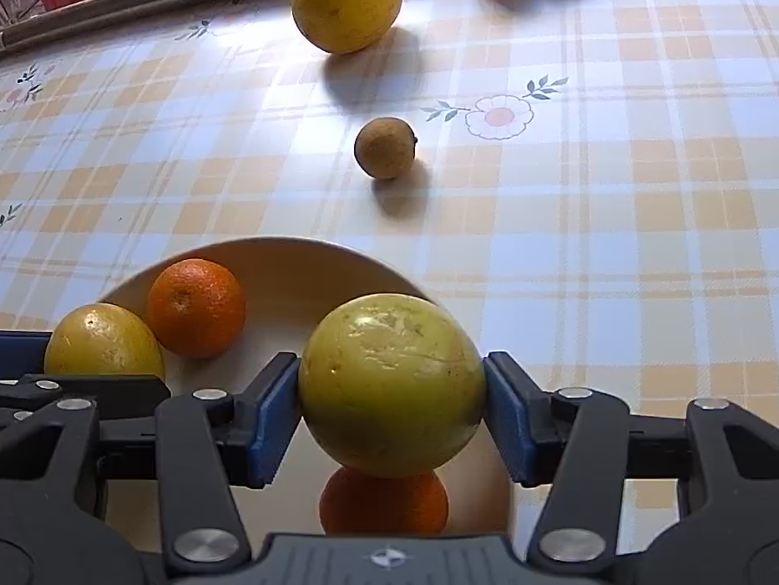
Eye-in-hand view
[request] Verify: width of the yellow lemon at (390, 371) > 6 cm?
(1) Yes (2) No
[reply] 2
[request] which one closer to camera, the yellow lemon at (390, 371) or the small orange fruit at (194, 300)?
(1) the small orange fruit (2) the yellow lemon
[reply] 2
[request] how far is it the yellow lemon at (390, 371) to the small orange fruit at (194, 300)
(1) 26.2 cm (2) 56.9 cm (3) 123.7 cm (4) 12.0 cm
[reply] 4
